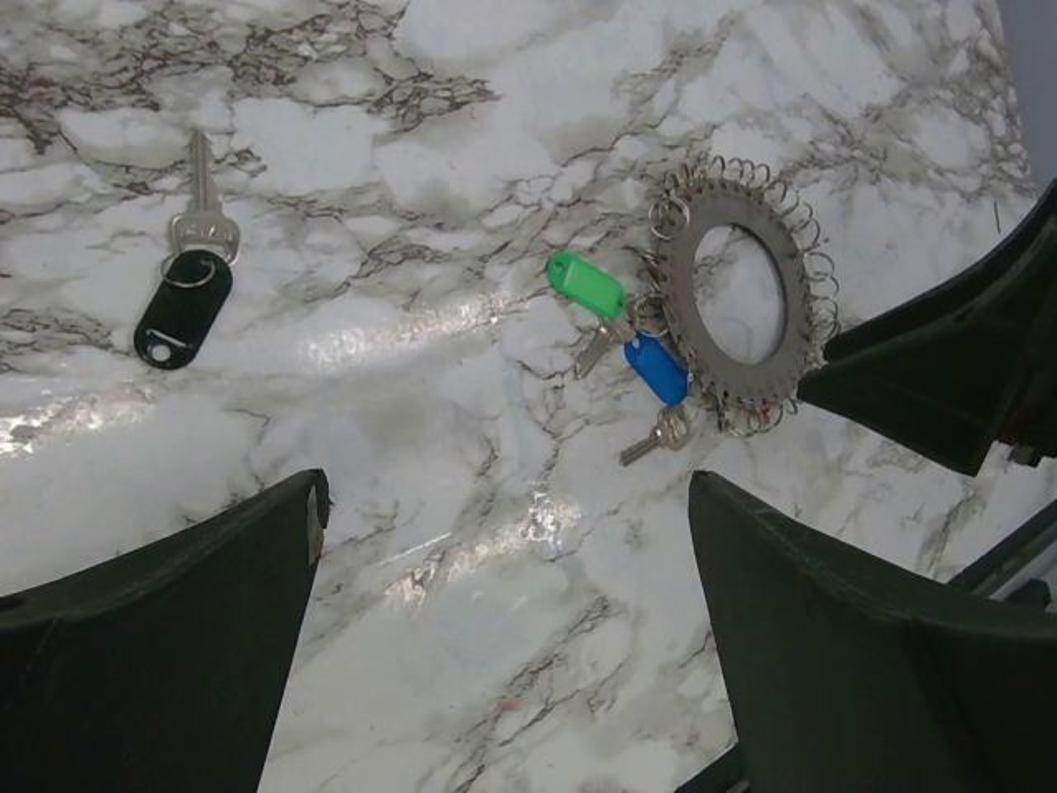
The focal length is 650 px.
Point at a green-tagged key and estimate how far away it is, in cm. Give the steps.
Pixel: (573, 276)
Opposite edges: (548, 261), (623, 308)
Span in the image = √((623 - 548)² + (308 - 261)²) = 89 px
Real span ≈ 4.9 cm
Depth = focal length × real span / span in the image = 650 × 4.9 / 89 = 35.8 cm
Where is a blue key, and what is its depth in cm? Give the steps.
Pixel: (648, 356)
Opposite edges: (634, 340), (685, 399)
Span in the image = √((685 - 634)² + (399 - 340)²) = 78 px
Real span ≈ 4.4 cm
Depth = focal length × real span / span in the image = 650 × 4.4 / 78 = 36.7 cm
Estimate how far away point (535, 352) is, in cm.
32.3
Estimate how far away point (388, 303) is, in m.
0.29
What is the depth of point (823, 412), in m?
0.43
